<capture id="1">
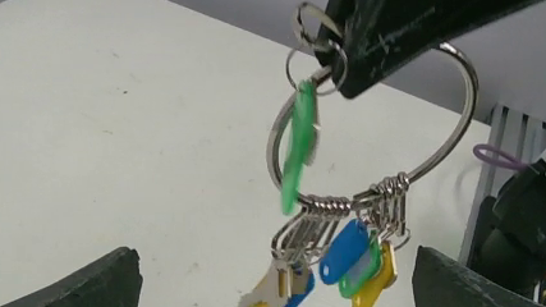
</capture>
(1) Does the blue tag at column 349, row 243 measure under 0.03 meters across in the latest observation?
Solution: yes
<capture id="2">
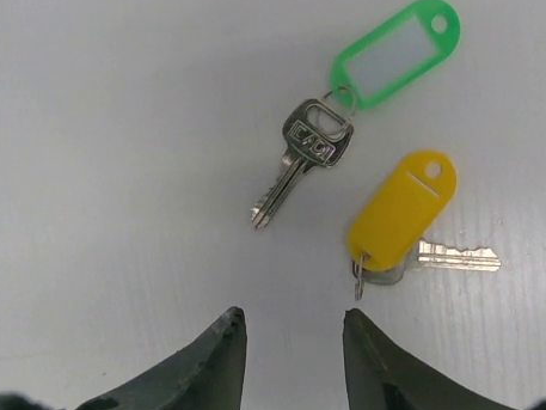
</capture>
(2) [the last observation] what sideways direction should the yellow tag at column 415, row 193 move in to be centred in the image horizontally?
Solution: left
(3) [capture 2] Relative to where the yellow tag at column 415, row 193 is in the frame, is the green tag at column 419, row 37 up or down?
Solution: up
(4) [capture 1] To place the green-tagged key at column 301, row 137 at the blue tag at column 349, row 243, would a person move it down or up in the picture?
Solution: down
